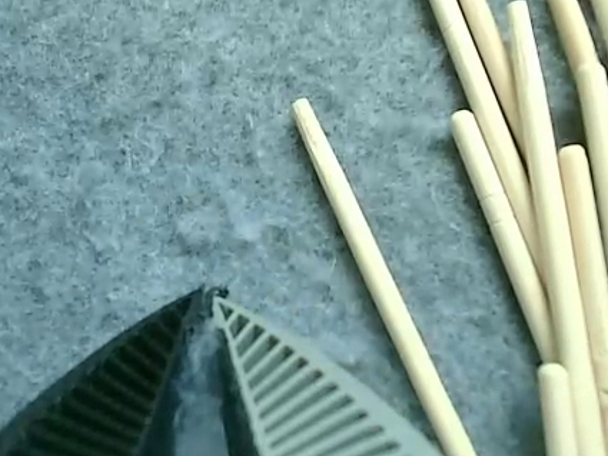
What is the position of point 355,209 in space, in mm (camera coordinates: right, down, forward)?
(11, -4, 144)

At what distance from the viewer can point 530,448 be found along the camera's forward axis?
0.458ft

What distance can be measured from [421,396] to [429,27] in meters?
0.08

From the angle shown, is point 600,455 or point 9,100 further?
point 9,100

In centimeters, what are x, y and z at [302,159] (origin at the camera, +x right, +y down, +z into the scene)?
(0.0, -1.6, 14.9)

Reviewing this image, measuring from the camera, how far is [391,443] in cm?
9.0

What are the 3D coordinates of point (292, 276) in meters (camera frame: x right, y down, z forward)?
(-0.003, 0.011, 0.145)

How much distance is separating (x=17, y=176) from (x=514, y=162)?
0.11 m

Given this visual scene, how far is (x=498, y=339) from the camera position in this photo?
0.14 metres

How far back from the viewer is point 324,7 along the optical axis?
6.13 inches

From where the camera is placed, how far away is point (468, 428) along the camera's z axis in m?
0.14

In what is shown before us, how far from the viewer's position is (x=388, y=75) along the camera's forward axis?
0.502 feet

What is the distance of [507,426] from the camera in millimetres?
140

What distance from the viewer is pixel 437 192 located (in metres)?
0.15

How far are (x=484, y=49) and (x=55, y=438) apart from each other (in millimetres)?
122

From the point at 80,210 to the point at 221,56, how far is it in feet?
0.16

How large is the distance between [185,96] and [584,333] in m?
0.10

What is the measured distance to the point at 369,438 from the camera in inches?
3.55

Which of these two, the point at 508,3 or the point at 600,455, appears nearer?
the point at 600,455
